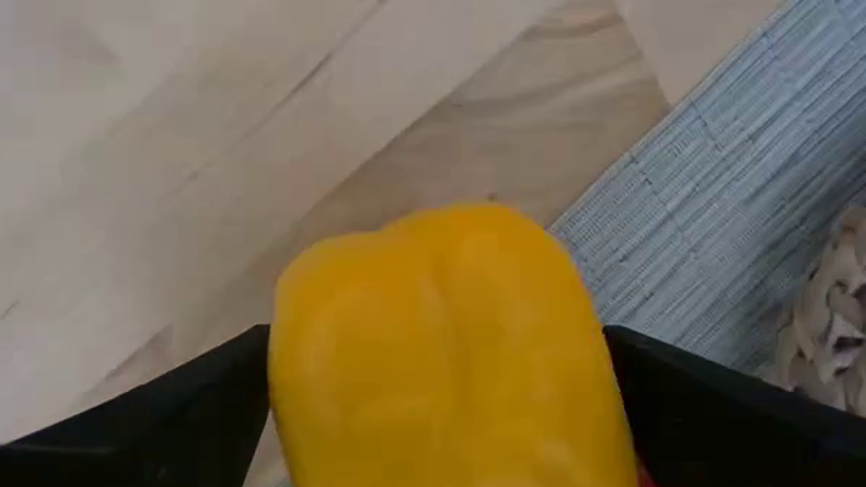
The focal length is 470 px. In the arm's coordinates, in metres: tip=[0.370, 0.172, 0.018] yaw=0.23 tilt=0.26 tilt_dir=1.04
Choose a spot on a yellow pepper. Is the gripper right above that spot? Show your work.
Yellow pepper: at (447, 359)
Spot straight below the gripper: (447, 344)
Offset right in the picture ~ -0.007 m
Offset up in the picture ~ 0.006 m, after correcting for the viewing angle (in raw pixels, the point is below the landing spot)
Picture right, in the arm's axes = (cos(yaw), sin(yaw)) = (cos(0.23), sin(0.23)) = (0.974, 0.228)
Picture up, in the arm's axes = (-sin(yaw), cos(yaw)) = (-0.228, 0.974)
Move = offset right * picture right + offset up * picture up = -0.007 * (0.974, 0.228) + 0.006 * (-0.228, 0.974) = (-0.008, 0.004) m
New position = tip + move = (0.370, 0.172) + (-0.008, 0.004) = (0.362, 0.176) m
Distance to move = sqrt((-0.008)**2 + 0.004**2) = 0.009 m
Lined up (within 0.02 m)? 0.009 < 0.02, so yes
